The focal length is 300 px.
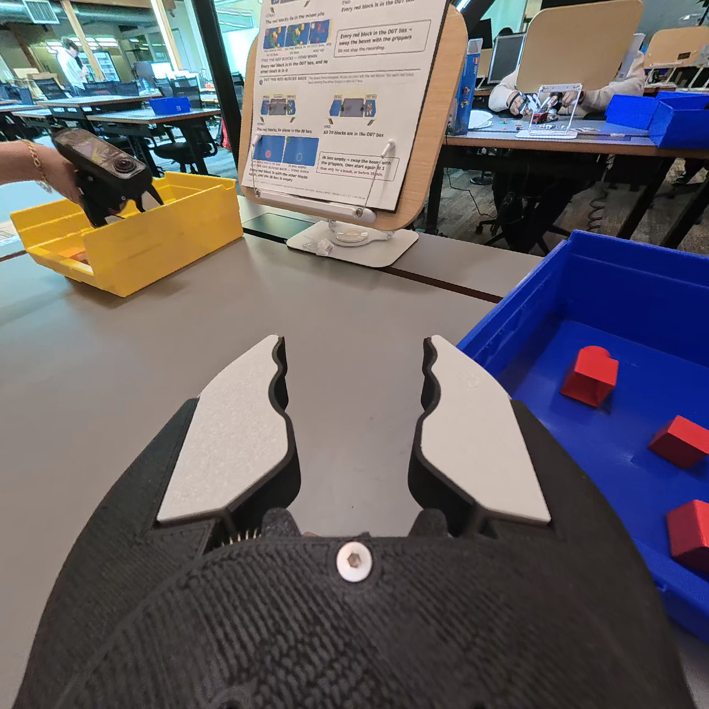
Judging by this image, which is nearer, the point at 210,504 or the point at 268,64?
the point at 210,504

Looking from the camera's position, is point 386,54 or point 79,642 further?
point 386,54

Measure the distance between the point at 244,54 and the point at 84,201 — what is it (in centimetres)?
662.1

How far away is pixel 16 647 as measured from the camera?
7.03 inches

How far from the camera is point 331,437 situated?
0.273 meters

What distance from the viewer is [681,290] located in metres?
0.296

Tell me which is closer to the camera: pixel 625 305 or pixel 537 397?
pixel 537 397

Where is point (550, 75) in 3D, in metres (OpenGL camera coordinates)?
(0.769, 1.092, -1.166)

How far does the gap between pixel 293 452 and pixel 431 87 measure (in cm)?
44.4

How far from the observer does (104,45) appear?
4780 mm

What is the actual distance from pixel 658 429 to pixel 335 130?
0.498 meters

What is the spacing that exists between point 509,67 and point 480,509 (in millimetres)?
3903

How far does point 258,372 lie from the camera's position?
10.1 cm

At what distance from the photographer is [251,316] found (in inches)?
16.43

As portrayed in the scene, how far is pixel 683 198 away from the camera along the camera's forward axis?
265.4cm

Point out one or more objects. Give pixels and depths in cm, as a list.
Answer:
- blue box (575,268): 34.7 cm
- instruction sheet (345,115): 40.0 cm
- grey table (268,326): 39.9 cm
- yellow box (153,237): 46.3 cm

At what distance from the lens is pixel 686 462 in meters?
0.231

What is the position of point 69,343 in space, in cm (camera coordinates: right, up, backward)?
(-37.2, 1.4, -38.8)
